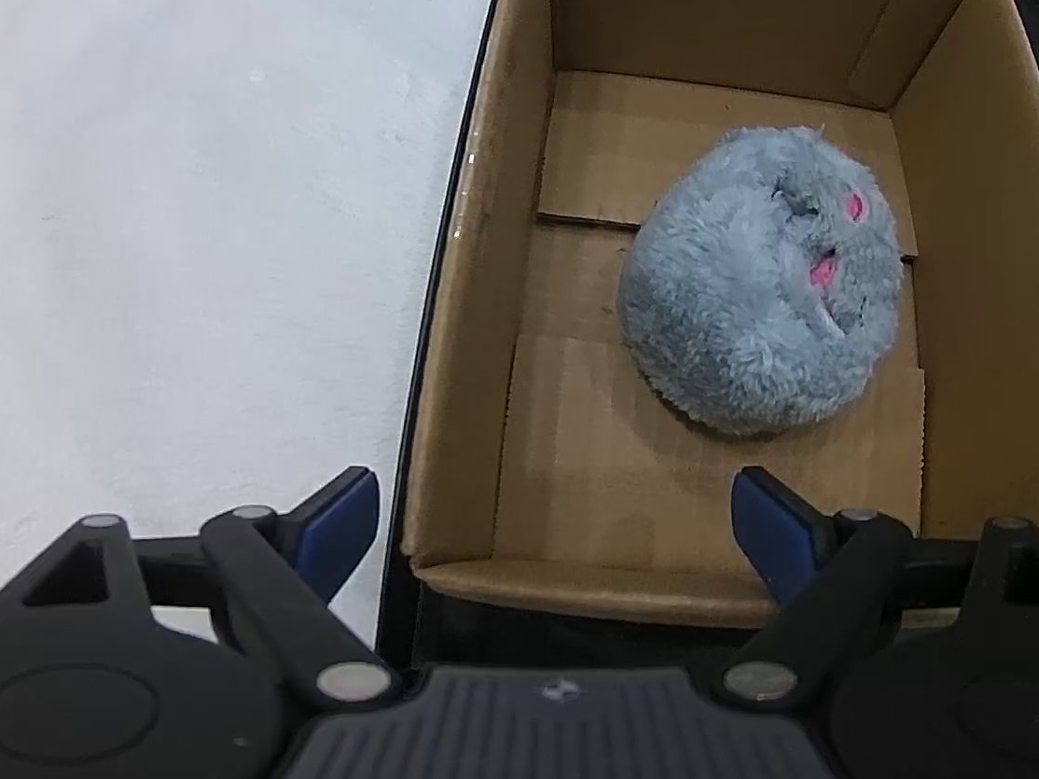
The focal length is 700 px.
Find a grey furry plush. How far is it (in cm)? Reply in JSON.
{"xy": [763, 288], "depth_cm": 16.3}
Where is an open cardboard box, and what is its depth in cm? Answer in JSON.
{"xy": [1005, 214], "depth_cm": 17.2}
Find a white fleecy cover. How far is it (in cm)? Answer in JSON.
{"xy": [147, 139], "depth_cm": 27.9}
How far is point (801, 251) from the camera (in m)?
0.170
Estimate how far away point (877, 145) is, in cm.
25.0
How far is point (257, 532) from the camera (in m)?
0.096
